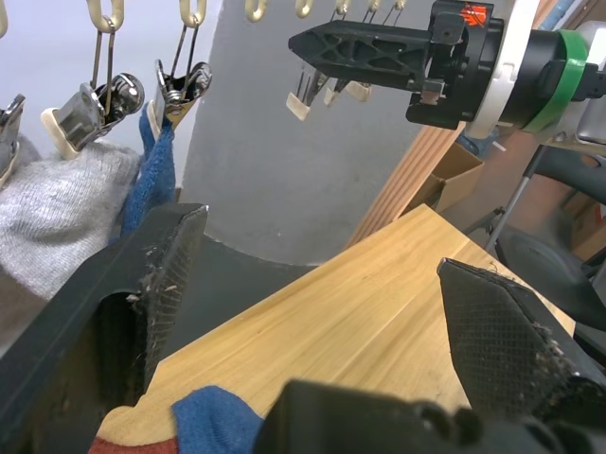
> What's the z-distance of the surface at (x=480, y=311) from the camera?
8.2 cm.
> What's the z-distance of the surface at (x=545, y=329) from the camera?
6.7 cm.
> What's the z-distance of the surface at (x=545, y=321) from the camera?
6.9 cm.
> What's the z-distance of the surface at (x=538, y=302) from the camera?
7.5 cm.
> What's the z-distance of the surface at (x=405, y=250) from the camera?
53.8 cm.
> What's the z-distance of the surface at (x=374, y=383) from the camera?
36.0 cm.
